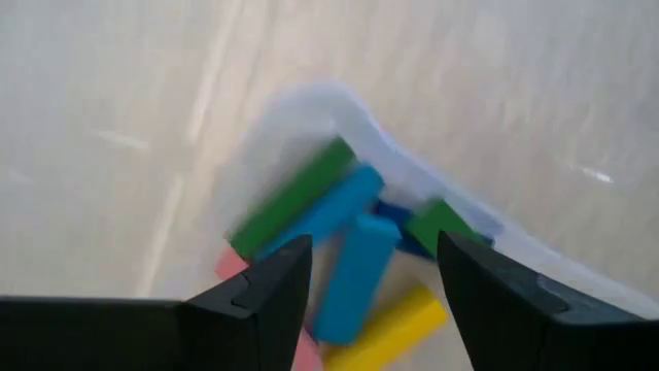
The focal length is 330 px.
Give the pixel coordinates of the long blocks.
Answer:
[355,273]

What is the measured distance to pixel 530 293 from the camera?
63 millimetres

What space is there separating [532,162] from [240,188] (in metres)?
0.179

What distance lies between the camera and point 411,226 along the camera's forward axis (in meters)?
0.160

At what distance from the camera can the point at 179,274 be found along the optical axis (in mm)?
188

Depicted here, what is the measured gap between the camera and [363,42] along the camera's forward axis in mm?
184

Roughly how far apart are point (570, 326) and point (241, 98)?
0.556ft

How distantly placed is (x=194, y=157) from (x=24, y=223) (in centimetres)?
9.4

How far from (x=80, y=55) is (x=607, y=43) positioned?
0.983 feet

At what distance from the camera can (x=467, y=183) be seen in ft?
0.670

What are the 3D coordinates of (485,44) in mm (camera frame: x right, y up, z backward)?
(89, 84, -194)

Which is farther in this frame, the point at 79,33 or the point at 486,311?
the point at 79,33

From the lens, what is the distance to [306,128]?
186 millimetres

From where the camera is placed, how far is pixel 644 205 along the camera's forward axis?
0.735ft

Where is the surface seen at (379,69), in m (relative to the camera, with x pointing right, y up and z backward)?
(0.026, 0.067, -0.187)

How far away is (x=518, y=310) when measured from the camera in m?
0.064

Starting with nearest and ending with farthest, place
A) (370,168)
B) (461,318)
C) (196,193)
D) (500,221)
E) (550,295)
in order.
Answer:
1. (550,295)
2. (461,318)
3. (370,168)
4. (196,193)
5. (500,221)

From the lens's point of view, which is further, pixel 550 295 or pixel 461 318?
pixel 461 318
